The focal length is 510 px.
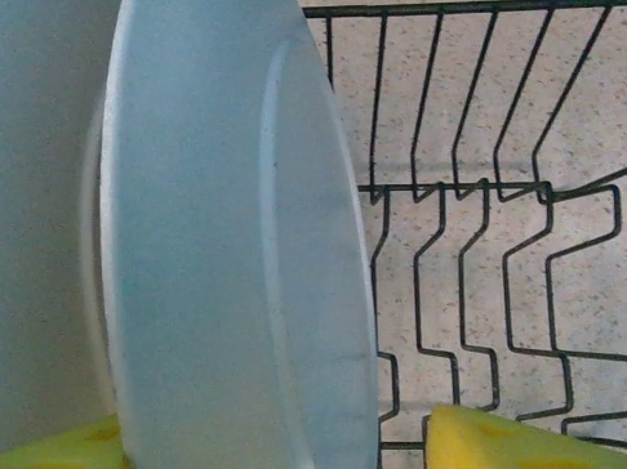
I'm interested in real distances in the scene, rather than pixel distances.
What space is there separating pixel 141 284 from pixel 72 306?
0.109 feet

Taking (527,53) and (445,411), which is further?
(527,53)

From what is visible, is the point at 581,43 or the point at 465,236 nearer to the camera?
the point at 465,236

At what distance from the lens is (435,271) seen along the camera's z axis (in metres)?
0.32

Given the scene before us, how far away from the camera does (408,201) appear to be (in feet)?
1.09

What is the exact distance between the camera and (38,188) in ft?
0.31

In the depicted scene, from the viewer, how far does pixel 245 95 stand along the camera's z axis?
10.9 centimetres

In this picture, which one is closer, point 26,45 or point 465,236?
point 26,45

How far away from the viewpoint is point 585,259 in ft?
1.06

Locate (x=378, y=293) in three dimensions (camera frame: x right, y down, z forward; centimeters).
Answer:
(4.0, 3.7, 31.8)

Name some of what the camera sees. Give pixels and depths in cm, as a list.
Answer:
- smooth glazed plate (238,254): 9.5 cm

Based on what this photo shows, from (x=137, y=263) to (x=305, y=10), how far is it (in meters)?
0.20

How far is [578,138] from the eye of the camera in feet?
1.13

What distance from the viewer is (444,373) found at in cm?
30.6

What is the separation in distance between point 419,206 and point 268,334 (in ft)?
0.81

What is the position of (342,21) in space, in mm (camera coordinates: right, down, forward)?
(21, -153, 366)

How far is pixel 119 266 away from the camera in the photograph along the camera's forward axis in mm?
71
